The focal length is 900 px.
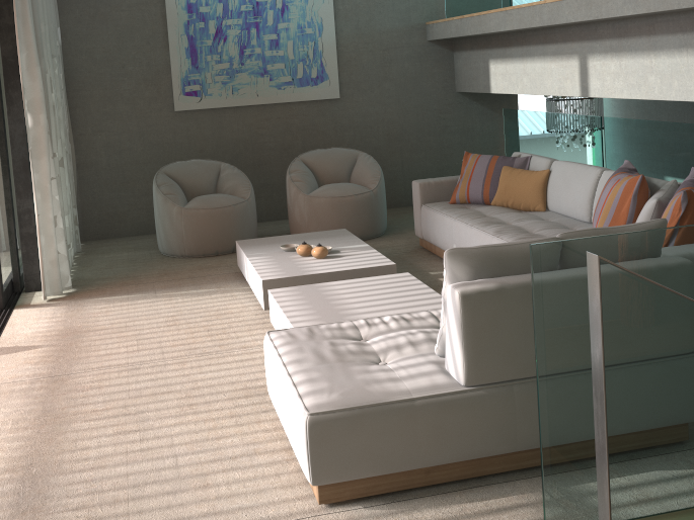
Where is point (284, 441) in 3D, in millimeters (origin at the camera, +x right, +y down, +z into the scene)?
(-271, 771, 3972)

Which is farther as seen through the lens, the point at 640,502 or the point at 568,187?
the point at 568,187

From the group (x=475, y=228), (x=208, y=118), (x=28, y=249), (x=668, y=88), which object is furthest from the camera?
(x=208, y=118)

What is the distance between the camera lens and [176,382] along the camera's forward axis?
477 centimetres

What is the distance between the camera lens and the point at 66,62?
28.2 ft

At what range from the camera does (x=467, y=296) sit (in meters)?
3.32

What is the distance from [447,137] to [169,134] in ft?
9.78

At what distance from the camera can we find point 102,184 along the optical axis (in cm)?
892

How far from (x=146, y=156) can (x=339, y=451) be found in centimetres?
625

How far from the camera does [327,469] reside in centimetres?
331

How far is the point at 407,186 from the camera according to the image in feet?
31.8

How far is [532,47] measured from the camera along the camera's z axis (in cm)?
766

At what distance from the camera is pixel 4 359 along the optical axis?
5.36 m

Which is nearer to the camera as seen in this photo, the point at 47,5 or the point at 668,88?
the point at 668,88

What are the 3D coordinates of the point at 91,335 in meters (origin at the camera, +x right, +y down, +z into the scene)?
(-1.61, 0.47, 5.73)

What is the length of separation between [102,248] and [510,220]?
13.4 feet

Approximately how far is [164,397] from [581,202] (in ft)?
10.4

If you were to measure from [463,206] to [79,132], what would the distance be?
4023 mm

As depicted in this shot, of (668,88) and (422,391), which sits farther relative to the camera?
(668,88)

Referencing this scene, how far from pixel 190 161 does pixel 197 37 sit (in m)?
1.38

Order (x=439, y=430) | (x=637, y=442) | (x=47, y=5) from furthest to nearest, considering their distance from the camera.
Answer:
1. (x=47, y=5)
2. (x=439, y=430)
3. (x=637, y=442)

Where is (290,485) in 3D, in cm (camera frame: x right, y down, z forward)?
(-22, 86, 358)

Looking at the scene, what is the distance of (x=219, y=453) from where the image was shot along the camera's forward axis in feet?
12.8
